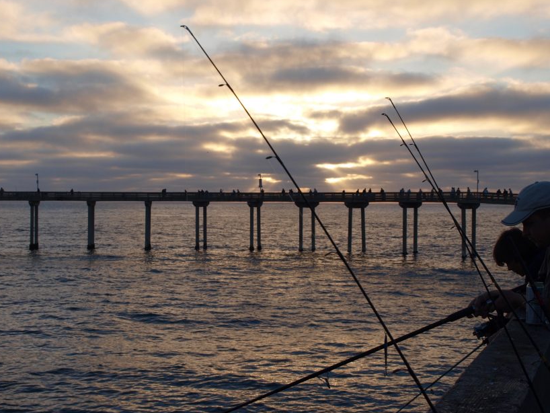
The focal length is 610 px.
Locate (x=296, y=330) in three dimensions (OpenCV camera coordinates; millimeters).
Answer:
(697, 4091, 19953)

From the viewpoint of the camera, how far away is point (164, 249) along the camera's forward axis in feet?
194

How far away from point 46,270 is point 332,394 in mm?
31542

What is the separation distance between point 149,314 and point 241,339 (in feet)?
20.3

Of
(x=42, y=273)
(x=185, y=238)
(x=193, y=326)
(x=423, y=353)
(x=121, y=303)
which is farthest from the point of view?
(x=185, y=238)

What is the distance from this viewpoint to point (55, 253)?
174ft

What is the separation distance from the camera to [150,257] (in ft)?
163

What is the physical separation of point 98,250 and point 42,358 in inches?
1674

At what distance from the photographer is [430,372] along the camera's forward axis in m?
14.2

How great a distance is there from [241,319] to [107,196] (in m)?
40.6

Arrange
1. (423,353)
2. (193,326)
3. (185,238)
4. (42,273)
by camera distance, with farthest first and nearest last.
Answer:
(185,238), (42,273), (193,326), (423,353)

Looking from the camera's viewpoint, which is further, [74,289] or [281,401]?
[74,289]

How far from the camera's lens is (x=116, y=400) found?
12699mm

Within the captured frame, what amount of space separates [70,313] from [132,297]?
14.2ft

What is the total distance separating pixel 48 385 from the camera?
13.7 m

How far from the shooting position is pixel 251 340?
18.4 metres

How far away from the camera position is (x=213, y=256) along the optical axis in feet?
168

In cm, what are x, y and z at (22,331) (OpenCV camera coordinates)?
(-835, 415, 1997)

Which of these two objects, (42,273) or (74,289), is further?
(42,273)

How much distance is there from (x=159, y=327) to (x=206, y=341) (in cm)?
305

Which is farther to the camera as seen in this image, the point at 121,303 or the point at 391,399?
the point at 121,303

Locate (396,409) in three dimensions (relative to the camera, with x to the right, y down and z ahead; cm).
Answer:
(244, 408, 1217)

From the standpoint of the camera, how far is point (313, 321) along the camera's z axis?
21614 millimetres
